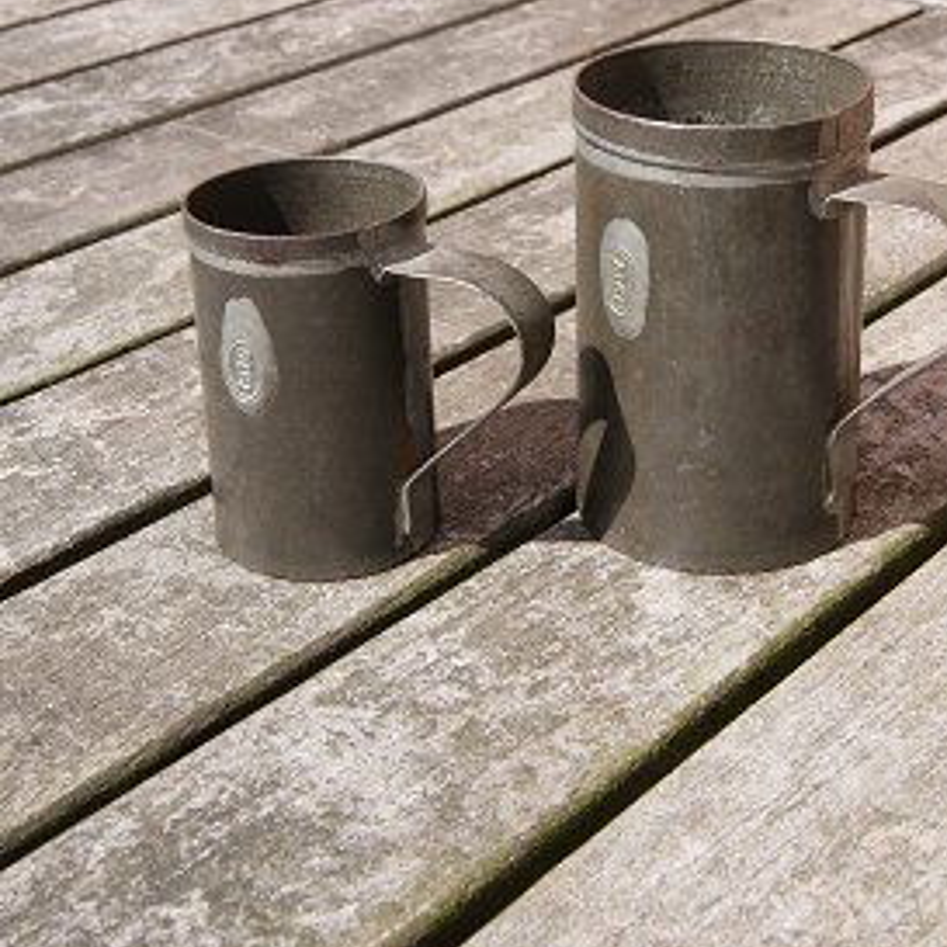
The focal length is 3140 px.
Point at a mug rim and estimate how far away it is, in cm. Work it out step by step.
Position in the image: (726, 137)
Endpoints: (574, 109), (872, 116)
Apparent size = √((872 − 574)² + (116 − 109)²) = 298 px
Actual size ≈ 8.7 cm
Depth = focal length × actual size / apparent size = 3140 × 8.7 / 298 = 91.7 cm
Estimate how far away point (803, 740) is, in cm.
88.0
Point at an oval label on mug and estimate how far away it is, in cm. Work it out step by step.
Position in the image: (626, 275)
Endpoints: (622, 220), (629, 338)
Apparent size = √((629 − 622)² + (338 − 220)²) = 118 px
Actual size ≈ 3.6 cm
Depth = focal length × actual size / apparent size = 3140 × 3.6 / 118 = 95.8 cm
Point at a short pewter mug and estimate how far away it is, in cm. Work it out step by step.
Position in the image: (733, 300)
Endpoints: (712, 570), (754, 43)
Apparent size = √((754 − 712)² + (570 − 43)²) = 529 px
Actual size ≈ 15.9 cm
Depth = focal length × actual size / apparent size = 3140 × 15.9 / 529 = 94.4 cm
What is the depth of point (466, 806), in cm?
85.3
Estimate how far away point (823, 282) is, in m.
0.941
